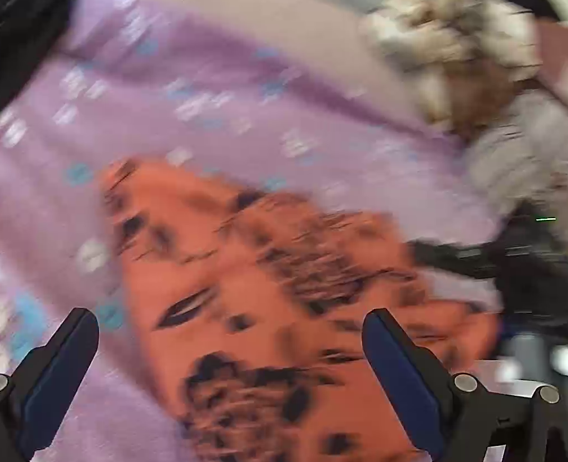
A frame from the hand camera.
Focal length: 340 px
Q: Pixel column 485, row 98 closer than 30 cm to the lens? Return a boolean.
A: false
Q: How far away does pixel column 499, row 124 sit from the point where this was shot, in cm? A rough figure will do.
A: approximately 69 cm
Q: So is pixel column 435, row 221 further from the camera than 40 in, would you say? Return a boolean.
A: false
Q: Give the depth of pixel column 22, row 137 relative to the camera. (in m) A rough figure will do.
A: approximately 0.26 m
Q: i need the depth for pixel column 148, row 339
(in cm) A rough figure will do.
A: approximately 19 cm
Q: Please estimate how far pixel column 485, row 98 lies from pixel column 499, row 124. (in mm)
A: approximately 92 mm
